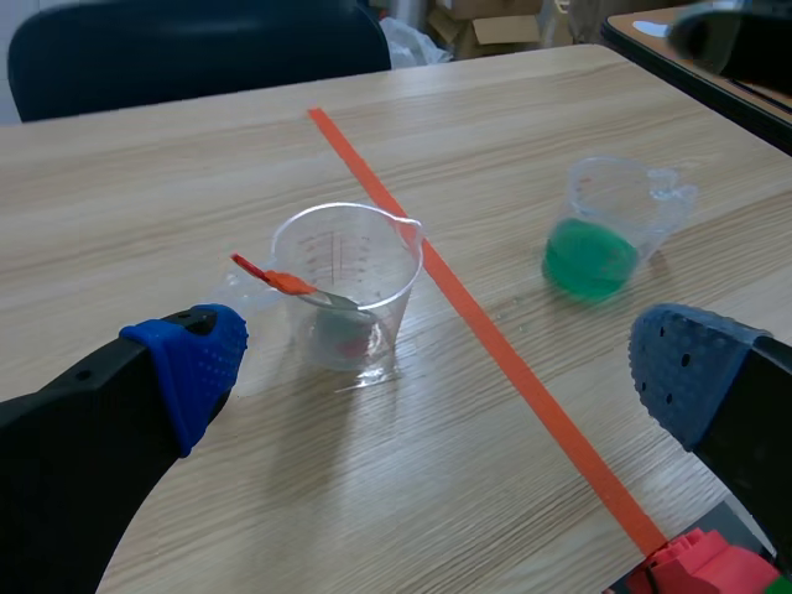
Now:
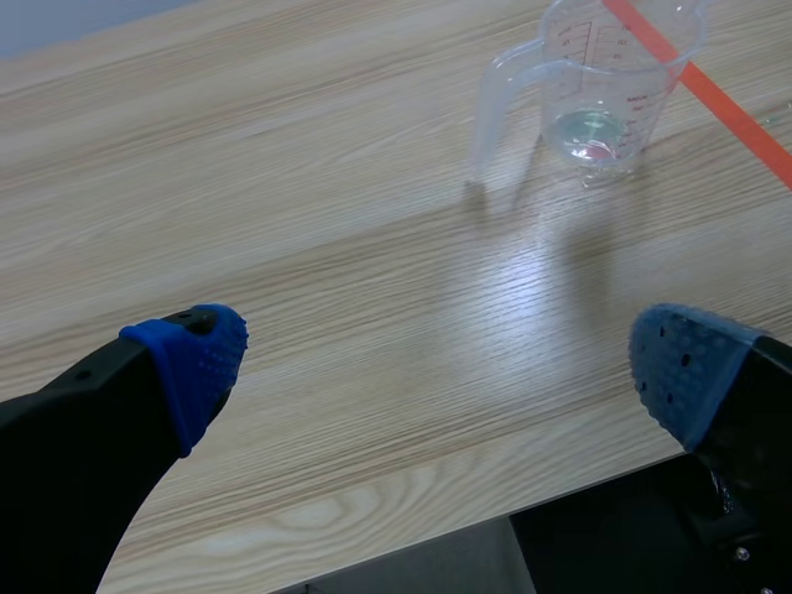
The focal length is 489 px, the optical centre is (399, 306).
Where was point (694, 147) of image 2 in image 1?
[439, 344]
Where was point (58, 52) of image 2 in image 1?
out of view
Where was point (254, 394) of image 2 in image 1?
out of view
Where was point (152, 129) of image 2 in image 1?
out of view
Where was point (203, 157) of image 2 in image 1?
out of view
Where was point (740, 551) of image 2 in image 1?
out of view
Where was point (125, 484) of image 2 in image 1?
on the gripper
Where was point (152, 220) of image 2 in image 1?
out of view
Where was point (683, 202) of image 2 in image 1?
[428, 405]
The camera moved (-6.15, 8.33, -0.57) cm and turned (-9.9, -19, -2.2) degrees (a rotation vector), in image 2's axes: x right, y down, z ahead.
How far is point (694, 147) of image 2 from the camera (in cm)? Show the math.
Match in image 1: (439, 344)
Lens distortion: small
Corrected for the turn = (439, 344) rotated by (9.9, 19, 2.2) degrees = (614, 263)
Disparity in y = 263 - 147 = 116 px
Pixels from centre = 263 - 306 = -43 px
Depth = (focal length * move down - pixels from centre * move ahead) / disparity = (489 * 8.33 - (-43) * (-0.57)) / 116 = (4073.37 - 24.51) / 116 = 4048.86 / 116 = 34.9 cm
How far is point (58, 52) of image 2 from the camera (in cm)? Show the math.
Match in image 1: out of view, so can't triangulate
Depth by eye ≈ 52.6 cm
